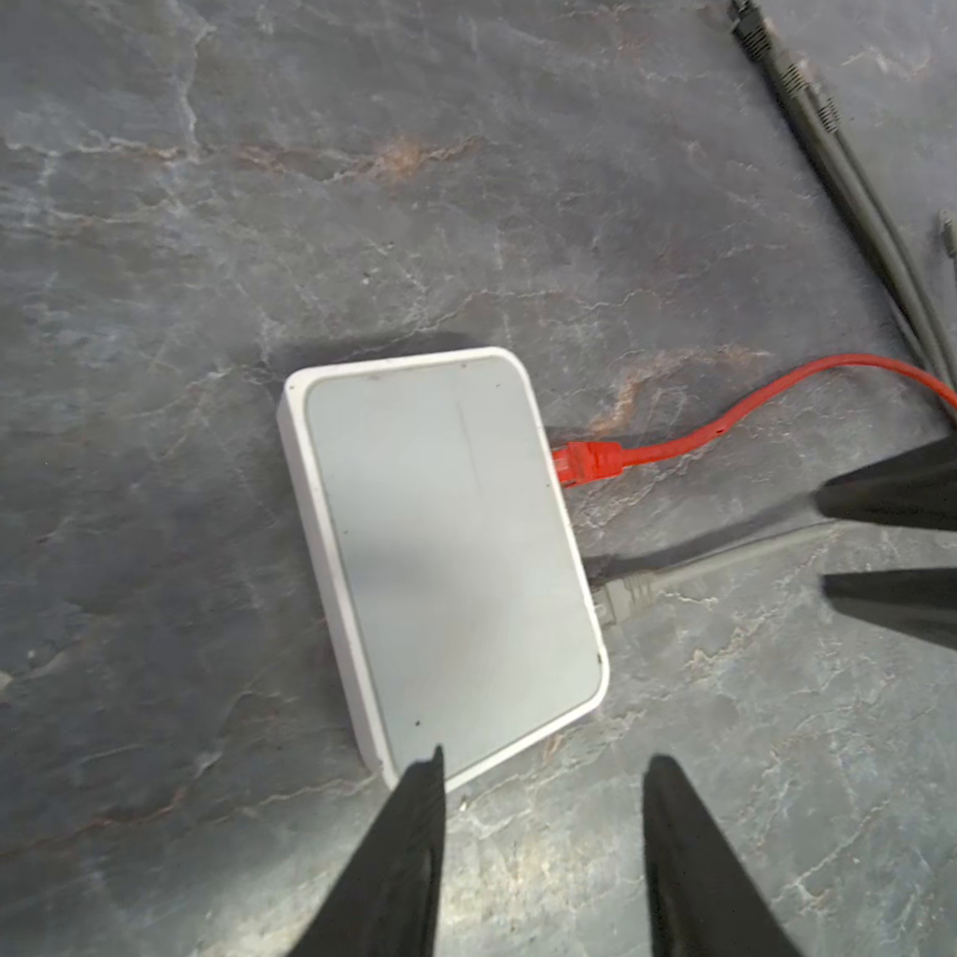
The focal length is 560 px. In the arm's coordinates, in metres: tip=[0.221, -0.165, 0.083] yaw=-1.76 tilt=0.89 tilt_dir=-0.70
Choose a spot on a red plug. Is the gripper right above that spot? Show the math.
Red plug: at (587, 459)
Where the gripper would land: (391, 741)
Error right in the picture ≈ 0.061 m
Error up in the picture ≈ 0.082 m
Picture right, in the arm's axes = (cos(yaw), sin(yaw)) = (cos(-1.76), sin(-1.76)) = (-0.188, -0.982)
Picture up, in the arm's axes = (-sin(yaw), cos(yaw)) = (0.982, -0.188)
Move = error right · picture right + error up · picture up = 0.061 · (-0.188, -0.982) + 0.082 · (0.982, -0.188) = (0.069, -0.075) m
New position = tip + move = (0.221, -0.165) + (0.069, -0.075) = (0.290, -0.240) m
Distance to move = √(0.069² + (-0.075)²) = 0.102 m
Lined up (within 0.02 m)? 0.102 ≥ 0.02, so no
